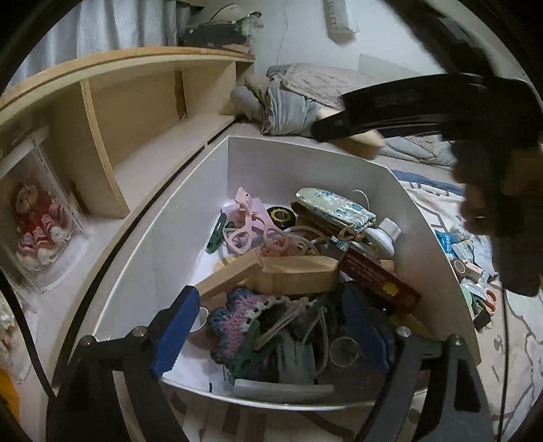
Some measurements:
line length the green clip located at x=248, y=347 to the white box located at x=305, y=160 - 246 mm
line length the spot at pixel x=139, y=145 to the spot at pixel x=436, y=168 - 1066 mm
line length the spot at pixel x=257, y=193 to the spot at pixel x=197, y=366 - 253 mm
